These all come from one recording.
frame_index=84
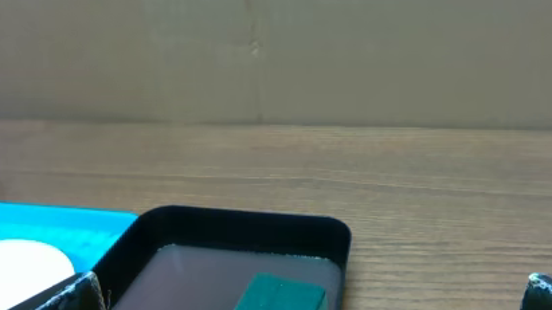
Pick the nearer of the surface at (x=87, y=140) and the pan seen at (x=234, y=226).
the pan seen at (x=234, y=226)
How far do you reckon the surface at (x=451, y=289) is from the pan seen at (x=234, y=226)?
roughly 7.3 inches
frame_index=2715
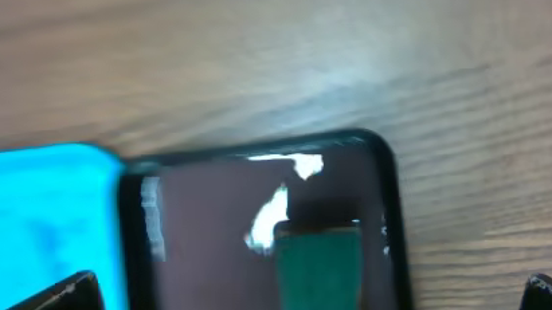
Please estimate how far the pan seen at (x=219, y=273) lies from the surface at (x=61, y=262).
roughly 4.8 inches
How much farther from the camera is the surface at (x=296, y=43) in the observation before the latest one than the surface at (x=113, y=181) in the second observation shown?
10.0 inches
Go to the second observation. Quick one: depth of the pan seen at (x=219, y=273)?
roughly 12.8 inches
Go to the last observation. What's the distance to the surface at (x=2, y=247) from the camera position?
roughly 13.8 inches
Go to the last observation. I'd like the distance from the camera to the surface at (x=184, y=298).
roughly 13.0 inches
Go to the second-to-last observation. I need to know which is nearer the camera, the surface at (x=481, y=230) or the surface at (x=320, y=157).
the surface at (x=481, y=230)
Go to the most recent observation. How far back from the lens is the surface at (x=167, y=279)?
roughly 13.0 inches
